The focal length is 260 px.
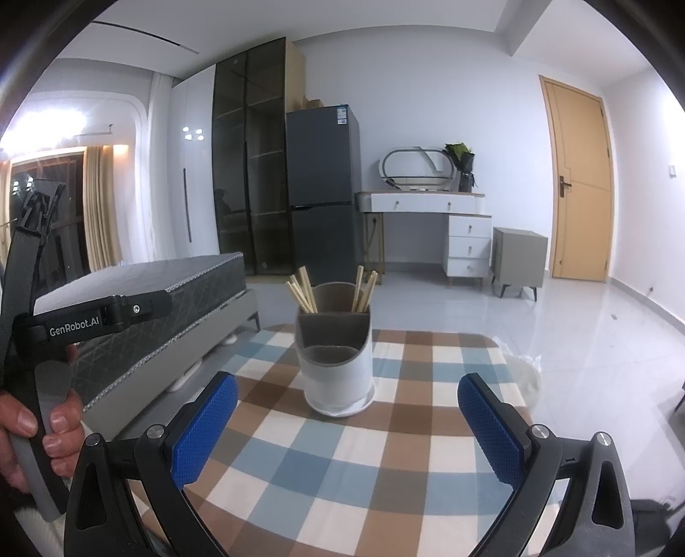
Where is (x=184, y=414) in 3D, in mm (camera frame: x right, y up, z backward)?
(-62, -44, -78)

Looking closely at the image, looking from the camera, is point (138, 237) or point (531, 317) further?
point (138, 237)

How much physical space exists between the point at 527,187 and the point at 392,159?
1.296m

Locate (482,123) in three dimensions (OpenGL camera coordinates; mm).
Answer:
(1200, 1573, -1776)

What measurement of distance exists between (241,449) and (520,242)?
1.879m

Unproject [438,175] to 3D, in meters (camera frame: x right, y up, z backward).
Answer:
(0.777, 1.065, -2.030)

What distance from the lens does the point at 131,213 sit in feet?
7.333

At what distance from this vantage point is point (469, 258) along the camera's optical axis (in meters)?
1.835

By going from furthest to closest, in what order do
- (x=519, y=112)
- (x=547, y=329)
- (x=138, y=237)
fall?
(x=138, y=237) > (x=519, y=112) > (x=547, y=329)

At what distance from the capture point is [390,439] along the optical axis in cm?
32.7

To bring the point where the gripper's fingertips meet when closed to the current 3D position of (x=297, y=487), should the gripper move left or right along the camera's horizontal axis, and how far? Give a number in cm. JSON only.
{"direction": "left", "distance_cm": 6.4}

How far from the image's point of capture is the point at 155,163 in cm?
192.7

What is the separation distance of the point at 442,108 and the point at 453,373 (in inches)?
93.27

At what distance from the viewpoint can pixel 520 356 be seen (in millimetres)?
1027

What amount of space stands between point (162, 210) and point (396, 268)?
2506mm

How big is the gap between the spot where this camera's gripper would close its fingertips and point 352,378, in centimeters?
23.2

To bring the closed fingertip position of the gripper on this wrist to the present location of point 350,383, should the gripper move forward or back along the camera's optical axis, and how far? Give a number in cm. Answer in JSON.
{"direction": "forward", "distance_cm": 22.2}

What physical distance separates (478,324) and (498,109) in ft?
6.652

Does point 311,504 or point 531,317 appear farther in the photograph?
point 531,317

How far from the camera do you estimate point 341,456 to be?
1.003 feet

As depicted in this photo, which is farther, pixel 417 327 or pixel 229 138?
pixel 229 138

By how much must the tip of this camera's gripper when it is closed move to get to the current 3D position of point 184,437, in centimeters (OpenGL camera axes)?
(-5.7, -1.1, 6.2)

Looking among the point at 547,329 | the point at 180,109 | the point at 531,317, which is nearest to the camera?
the point at 547,329

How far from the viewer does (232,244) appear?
88.08 inches

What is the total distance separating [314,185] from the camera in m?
1.793

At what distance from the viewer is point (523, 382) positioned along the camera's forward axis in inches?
23.96

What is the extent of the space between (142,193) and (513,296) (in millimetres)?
3632
